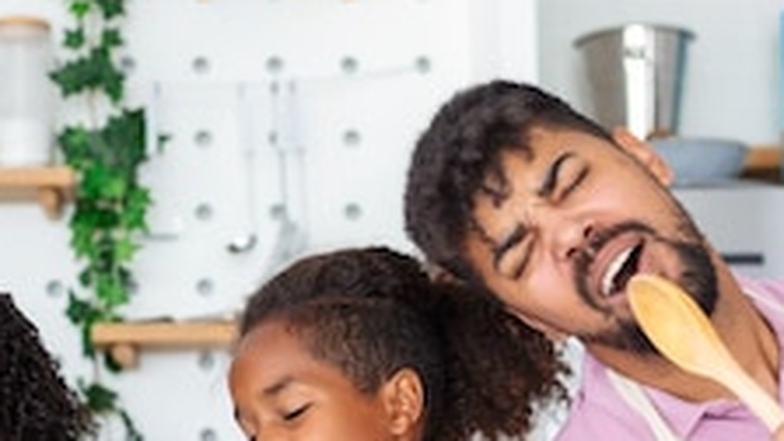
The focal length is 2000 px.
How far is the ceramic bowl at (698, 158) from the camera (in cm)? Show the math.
Endpoints: (650, 146), (746, 146)
Physical span ≈ 15.1 cm
Apparent span = 746 - 650 = 96 px
Depth = focal length × physical span / apparent span = 2000 × 15.1 / 96 = 314.6 cm
